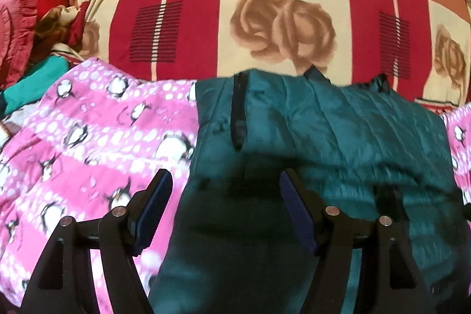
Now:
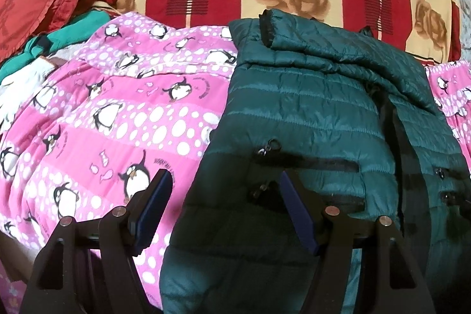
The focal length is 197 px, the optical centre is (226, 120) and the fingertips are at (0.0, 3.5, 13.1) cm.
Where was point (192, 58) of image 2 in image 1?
[140, 147]
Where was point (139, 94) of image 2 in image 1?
[82, 194]
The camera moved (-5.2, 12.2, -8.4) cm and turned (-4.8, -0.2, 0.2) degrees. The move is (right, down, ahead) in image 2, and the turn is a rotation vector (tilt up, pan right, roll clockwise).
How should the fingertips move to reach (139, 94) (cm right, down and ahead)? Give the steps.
Same point in image 1: (82, 194)
Lens distortion: too large to triangulate
Depth ~ 28.1 cm
Right of the camera ~ -13.6 cm
Down from the camera ~ -4.0 cm
From the fingertips = (right, down, depth) - fingertips = (-13.6, -4.0, 28.1) - (0.0, 3.5, 13.1) = (-13.6, -7.5, 15.0) cm
Would the fingertips close on that exact spot? no
